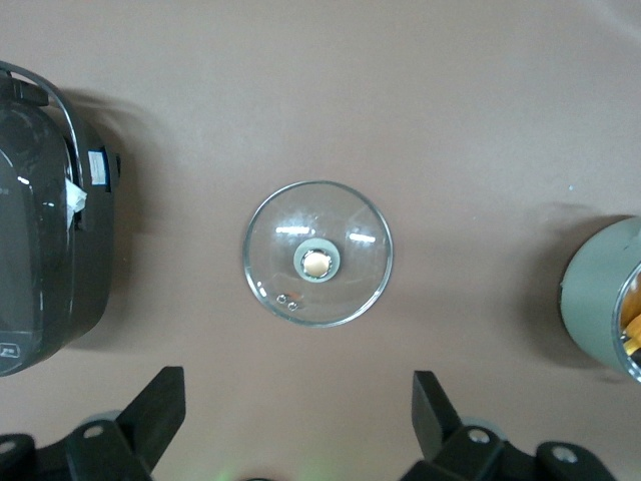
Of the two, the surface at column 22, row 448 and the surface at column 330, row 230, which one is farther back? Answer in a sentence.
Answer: The surface at column 330, row 230 lies farther out.
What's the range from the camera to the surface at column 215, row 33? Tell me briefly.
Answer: About 22.8 inches.
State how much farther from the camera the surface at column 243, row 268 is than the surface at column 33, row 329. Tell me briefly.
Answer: 7.0 inches more distance.
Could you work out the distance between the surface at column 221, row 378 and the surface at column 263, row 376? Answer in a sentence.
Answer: I'd say 2.9 inches.
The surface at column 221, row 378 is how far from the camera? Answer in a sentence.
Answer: It's roughly 26.2 inches from the lens.
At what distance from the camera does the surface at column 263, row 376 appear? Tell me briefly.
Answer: 26.2 inches from the camera.
